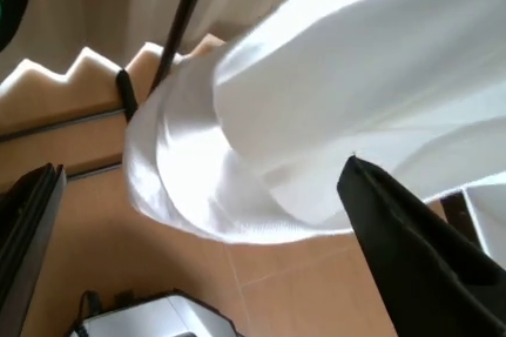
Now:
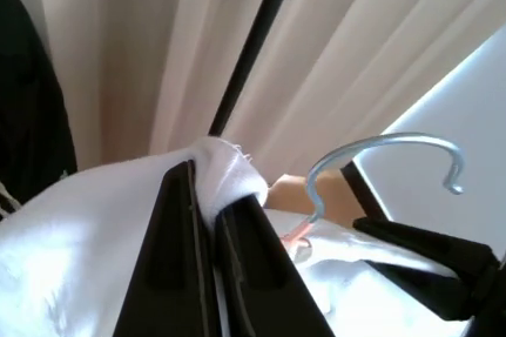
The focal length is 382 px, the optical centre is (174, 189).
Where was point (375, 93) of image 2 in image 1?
out of view
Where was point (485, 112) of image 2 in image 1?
out of view
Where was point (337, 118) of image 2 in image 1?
out of view
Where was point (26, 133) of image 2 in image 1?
out of view
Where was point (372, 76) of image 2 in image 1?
out of view
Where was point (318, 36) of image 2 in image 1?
out of view
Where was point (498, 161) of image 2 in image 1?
out of view
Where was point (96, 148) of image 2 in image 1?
out of view
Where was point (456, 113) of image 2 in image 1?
out of view
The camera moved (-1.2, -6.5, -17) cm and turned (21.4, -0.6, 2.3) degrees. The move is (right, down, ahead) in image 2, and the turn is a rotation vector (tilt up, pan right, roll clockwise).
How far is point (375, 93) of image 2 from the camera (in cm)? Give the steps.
Match in image 1: out of view, so can't triangulate
Depth ≈ 100.8 cm
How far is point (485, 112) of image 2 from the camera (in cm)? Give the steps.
Match in image 1: out of view, so can't triangulate
Depth ≈ 101.6 cm
